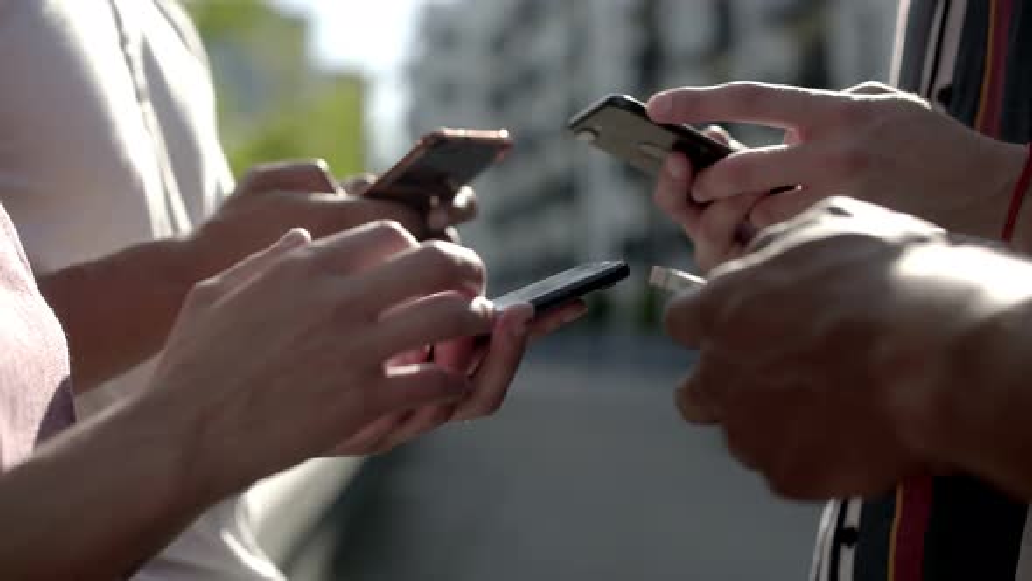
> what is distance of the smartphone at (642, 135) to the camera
I'd say 104.9 centimeters.
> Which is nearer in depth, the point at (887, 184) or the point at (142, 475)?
Closer: the point at (142, 475)
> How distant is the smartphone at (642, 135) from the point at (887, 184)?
About 15.7 centimeters, straight-line.
